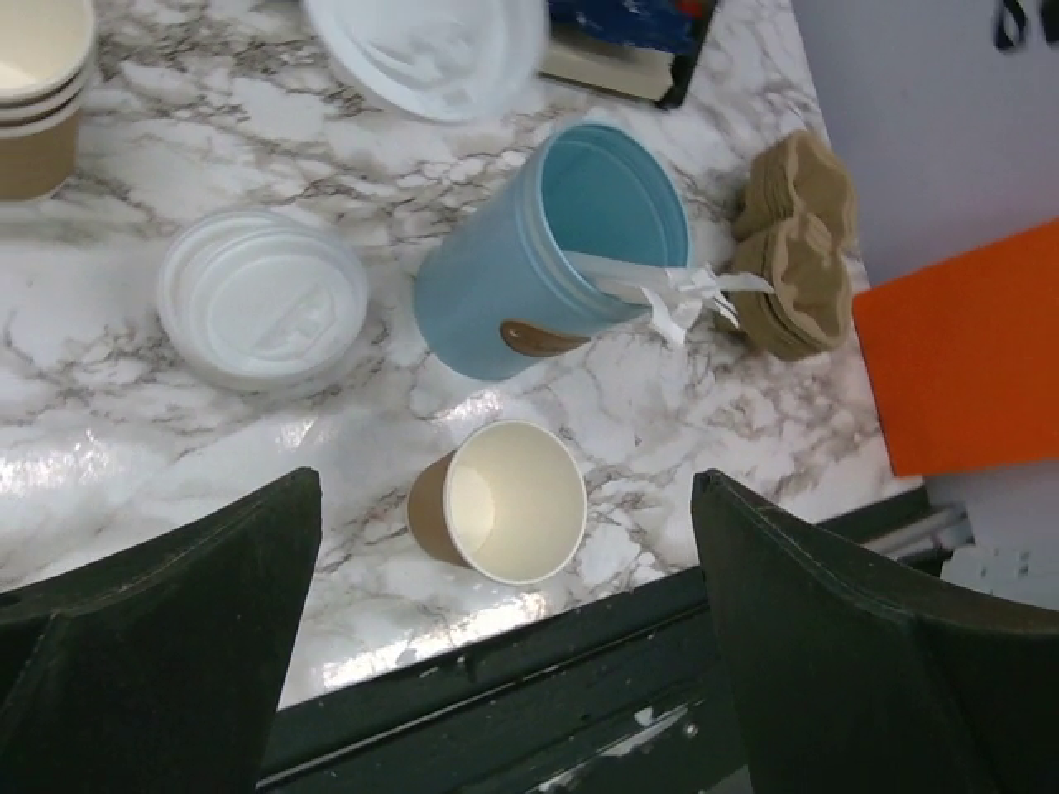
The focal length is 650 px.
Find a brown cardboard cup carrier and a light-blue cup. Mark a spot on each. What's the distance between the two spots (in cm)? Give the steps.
Brown cardboard cup carrier: at (800, 177), depth ~ 62.6 cm
Light-blue cup: at (502, 301), depth ~ 36.1 cm
Gap in the image plane ~ 32.1 cm
Depth gap = 62.6 - 36.1 = 26.5 cm
Total distance = sqrt(gap in the image plane**2 + depth gap**2) = sqrt(32.1**2 + 26.5**2) = 41.6 cm
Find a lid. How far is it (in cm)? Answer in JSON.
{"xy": [442, 58], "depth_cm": 24.4}
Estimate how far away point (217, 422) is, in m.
0.360
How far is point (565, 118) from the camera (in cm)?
55.4
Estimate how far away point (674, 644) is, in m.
0.500
